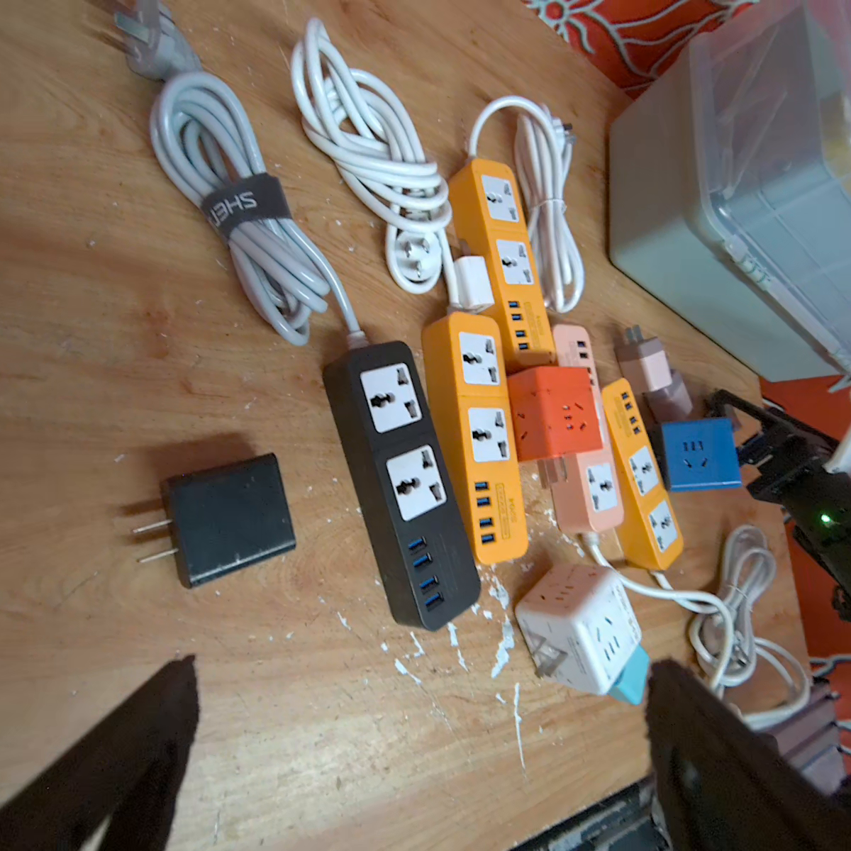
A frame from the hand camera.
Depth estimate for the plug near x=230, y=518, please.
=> 22.2 cm.
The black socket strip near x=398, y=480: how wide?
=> 5.4 cm.
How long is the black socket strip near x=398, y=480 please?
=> 15.6 cm.
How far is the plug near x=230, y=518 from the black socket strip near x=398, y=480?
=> 9.2 cm.
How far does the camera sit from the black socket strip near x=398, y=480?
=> 27.2 cm.
